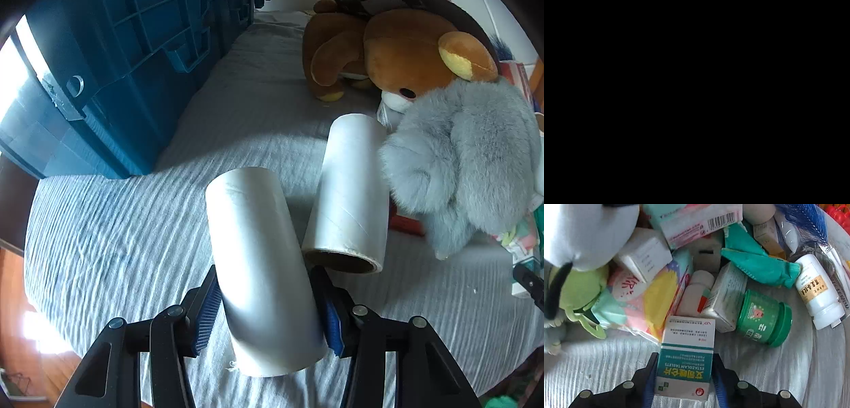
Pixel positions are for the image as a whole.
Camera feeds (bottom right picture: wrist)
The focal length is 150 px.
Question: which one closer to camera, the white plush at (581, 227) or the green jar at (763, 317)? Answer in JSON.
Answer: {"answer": "white plush"}

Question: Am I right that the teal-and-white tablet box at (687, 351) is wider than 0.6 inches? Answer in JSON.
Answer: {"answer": true}

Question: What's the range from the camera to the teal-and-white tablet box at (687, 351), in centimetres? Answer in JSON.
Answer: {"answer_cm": 9}

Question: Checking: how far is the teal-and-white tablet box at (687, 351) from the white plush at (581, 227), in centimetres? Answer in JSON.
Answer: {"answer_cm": 10}

